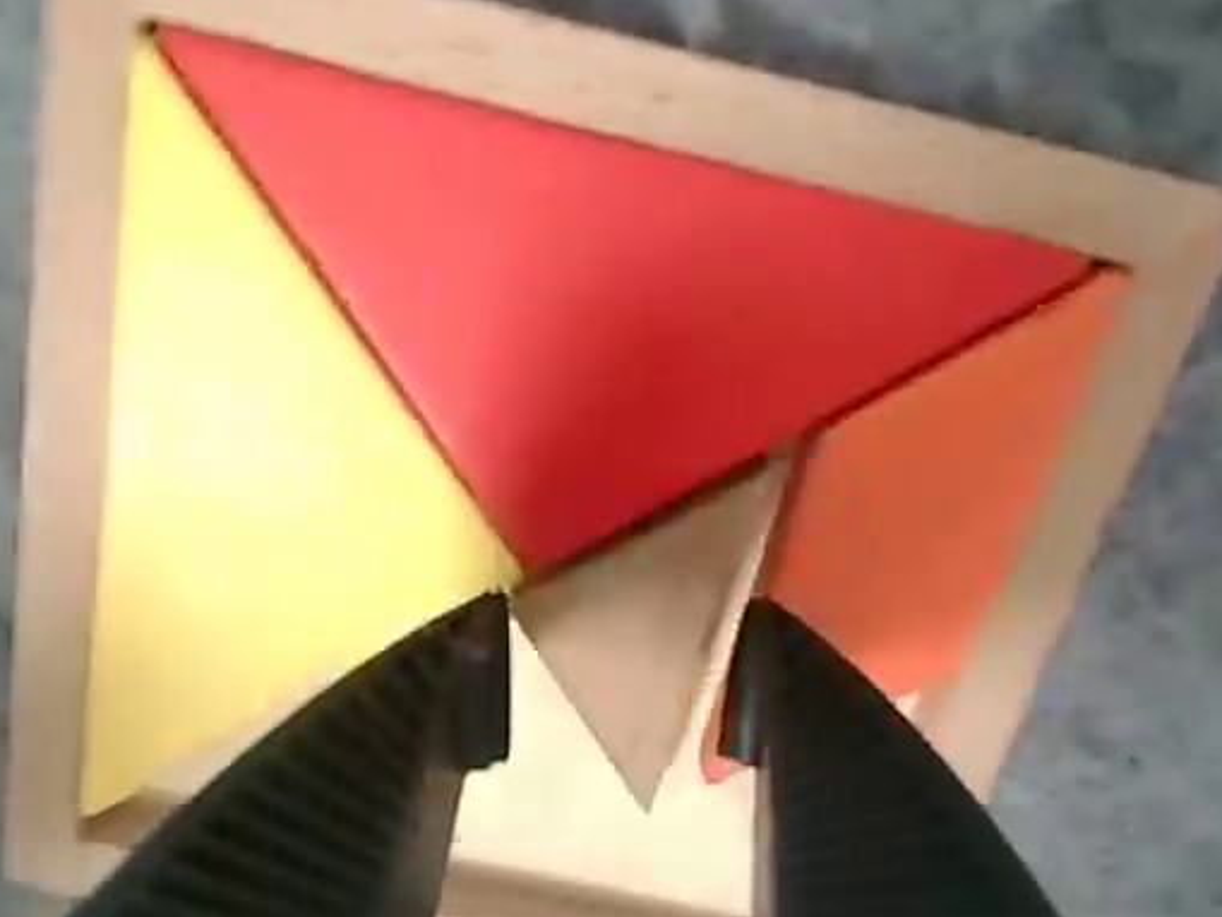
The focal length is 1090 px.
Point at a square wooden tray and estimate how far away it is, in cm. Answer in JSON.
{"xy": [601, 80], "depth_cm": 10.8}
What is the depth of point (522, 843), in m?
0.15
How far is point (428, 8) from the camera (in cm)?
10.6
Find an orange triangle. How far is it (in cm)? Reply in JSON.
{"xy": [937, 507], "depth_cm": 12.2}
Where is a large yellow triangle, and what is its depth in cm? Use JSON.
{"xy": [243, 507], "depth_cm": 12.6}
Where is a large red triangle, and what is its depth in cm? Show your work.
Location: (601, 342)
Endpoints: (525, 566), (631, 142)
Span in pixels = sqrt((631 - 525)**2 + (566 - 142)**2) = 437 px
Physical span ~ 4.8 cm
Depth = focal length * physical span / span in pixels = 1090 * 4.8 / 437 = 12.0 cm
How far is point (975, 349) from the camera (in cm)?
11.4
